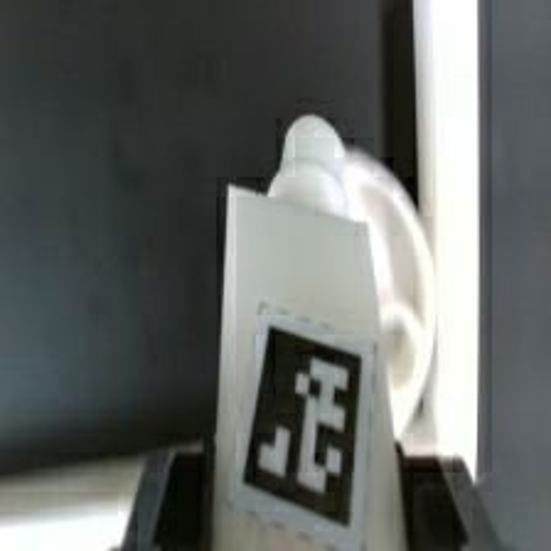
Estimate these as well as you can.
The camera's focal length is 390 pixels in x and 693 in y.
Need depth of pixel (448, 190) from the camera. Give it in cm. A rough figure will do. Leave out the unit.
20
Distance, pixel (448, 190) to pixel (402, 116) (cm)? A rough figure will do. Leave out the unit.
4
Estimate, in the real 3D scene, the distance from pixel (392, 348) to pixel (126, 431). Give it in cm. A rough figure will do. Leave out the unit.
17
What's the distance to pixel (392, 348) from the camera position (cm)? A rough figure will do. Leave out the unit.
23
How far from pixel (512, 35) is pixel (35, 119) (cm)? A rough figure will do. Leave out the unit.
27
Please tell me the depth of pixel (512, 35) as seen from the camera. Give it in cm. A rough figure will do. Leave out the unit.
21
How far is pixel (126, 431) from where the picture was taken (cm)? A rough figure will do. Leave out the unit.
25
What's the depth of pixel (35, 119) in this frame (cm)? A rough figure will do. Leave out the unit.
22
